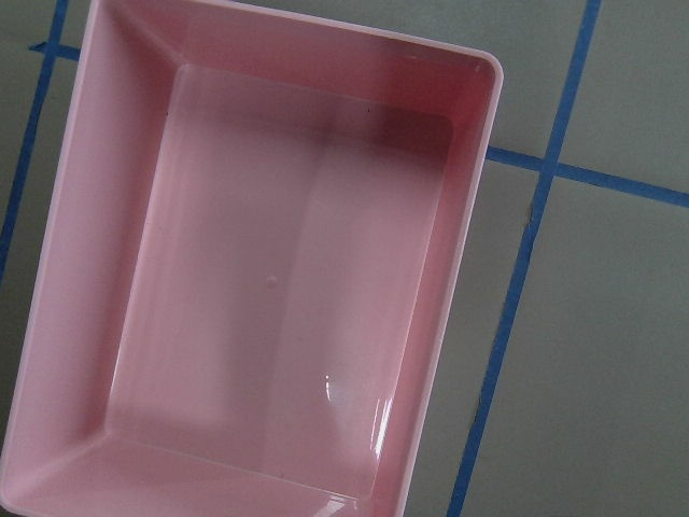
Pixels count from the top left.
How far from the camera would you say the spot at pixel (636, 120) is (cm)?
37.2

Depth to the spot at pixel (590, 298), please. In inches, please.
14.9

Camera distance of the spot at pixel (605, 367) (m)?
0.378

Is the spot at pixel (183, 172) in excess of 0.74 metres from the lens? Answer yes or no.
No.

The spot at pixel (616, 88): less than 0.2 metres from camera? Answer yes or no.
No.

